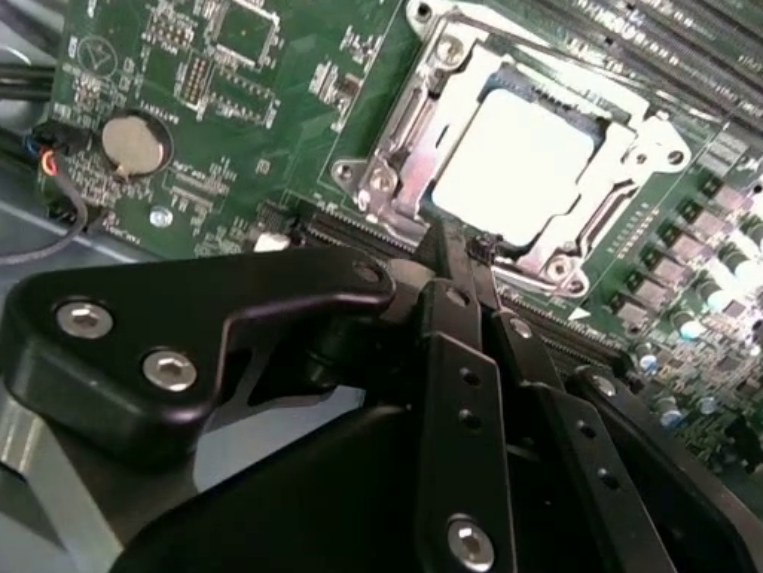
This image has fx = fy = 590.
**Question:** The cpu cover at [613, 183] is the destination. Which way should the coin battery be pushed: left or right?
**Answer:** right

**Question:** Is the coin battery skinnier than 0.012 meters?
**Answer:** No

